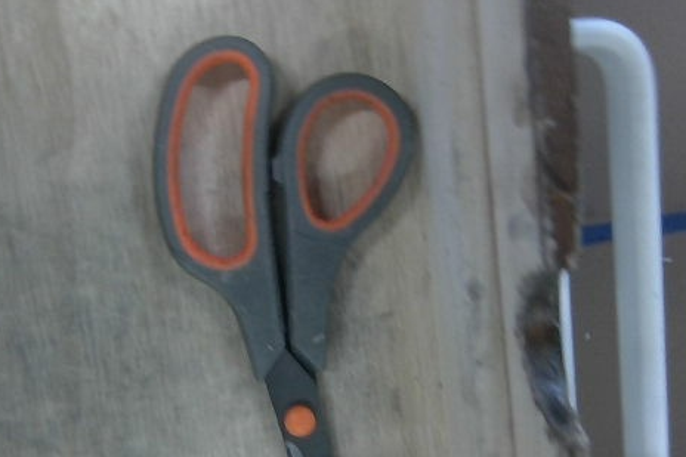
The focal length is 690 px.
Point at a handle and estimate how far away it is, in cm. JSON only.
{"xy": [243, 277], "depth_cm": 20.8}
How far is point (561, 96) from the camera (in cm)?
14.8
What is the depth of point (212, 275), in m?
0.208
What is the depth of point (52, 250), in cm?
21.0
